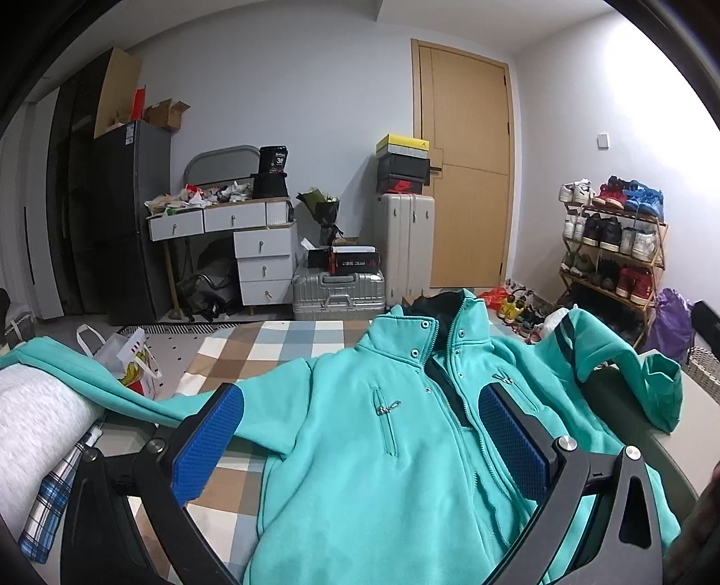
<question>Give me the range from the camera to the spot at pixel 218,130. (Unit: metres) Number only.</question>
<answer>1.42</answer>
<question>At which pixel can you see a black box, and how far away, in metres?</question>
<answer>273,159, 1.27 m</answer>
